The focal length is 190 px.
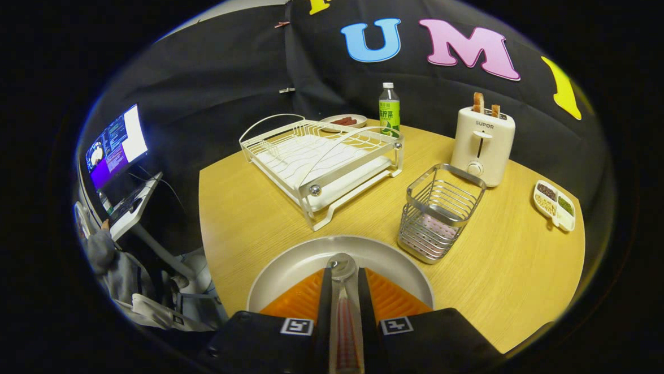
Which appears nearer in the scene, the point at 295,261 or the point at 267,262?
the point at 295,261

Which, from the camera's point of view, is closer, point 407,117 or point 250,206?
point 250,206

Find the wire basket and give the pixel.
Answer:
(440, 211)

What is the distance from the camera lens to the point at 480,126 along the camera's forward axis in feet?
0.776

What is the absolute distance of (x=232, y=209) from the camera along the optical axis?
37.5 cm

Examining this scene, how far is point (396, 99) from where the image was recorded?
0.442 meters

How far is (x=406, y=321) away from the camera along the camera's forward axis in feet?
0.184

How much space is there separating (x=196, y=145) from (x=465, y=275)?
1.210m

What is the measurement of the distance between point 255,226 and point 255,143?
0.391 m

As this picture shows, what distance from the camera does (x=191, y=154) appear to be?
32.07 inches

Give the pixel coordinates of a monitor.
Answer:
(117,146)

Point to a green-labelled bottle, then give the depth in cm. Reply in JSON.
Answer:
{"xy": [390, 113], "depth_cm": 46.1}

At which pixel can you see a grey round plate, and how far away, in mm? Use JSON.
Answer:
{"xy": [296, 262], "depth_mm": 214}

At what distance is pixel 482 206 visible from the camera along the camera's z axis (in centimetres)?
25.4

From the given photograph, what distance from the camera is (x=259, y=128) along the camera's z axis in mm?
1012

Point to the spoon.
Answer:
(341,266)

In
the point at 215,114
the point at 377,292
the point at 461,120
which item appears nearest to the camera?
the point at 377,292

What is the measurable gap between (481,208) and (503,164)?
0.116m

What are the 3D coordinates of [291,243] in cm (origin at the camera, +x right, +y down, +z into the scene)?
(-6.4, 9.8, 26.8)

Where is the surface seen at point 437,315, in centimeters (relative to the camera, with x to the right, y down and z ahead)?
(4.8, 6.8, 5.5)

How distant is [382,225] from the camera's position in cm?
27.1

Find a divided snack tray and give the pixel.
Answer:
[554,205]

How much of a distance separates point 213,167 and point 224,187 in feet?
0.894
